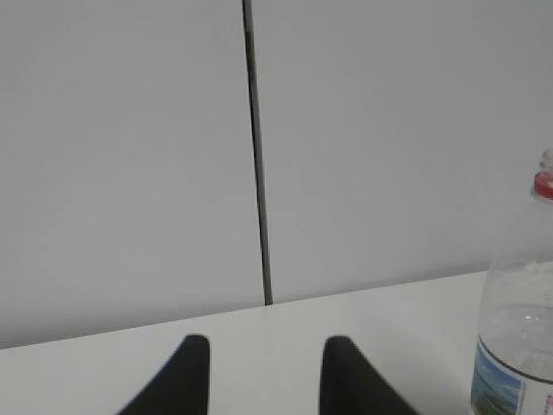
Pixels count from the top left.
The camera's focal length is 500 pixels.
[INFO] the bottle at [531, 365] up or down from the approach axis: down
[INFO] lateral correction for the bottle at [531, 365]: right
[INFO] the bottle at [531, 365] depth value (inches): 9.1
